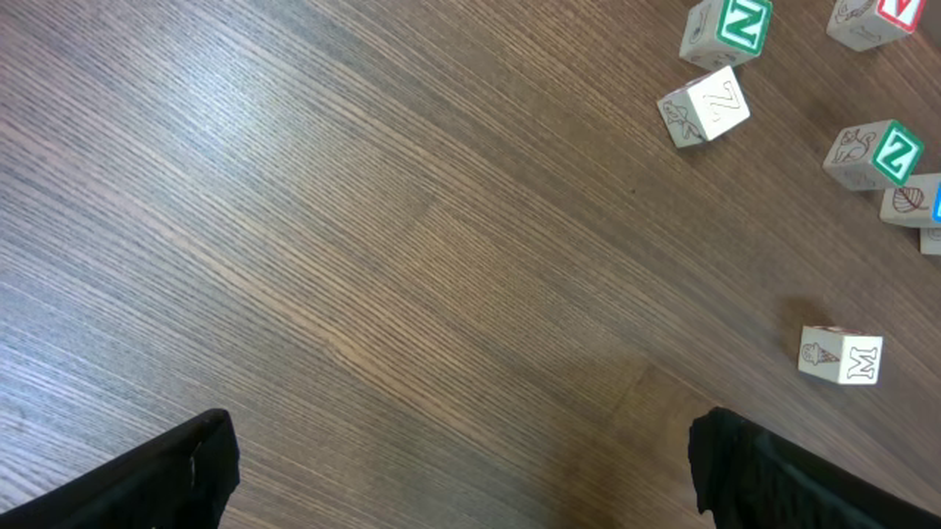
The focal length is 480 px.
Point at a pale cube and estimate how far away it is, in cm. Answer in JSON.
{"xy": [841, 351], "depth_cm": 28.4}
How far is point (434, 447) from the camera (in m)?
0.266
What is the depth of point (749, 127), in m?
0.290
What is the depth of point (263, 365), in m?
0.244
